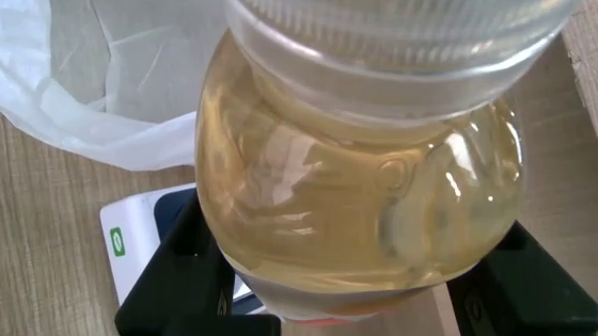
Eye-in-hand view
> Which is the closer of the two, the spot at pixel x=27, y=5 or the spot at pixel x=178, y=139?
The spot at pixel x=27, y=5
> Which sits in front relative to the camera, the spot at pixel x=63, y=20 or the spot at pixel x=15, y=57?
The spot at pixel x=15, y=57
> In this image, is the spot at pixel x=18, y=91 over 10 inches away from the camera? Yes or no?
No
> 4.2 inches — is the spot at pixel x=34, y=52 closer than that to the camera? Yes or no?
No
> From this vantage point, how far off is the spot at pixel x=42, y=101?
Approximately 6 inches
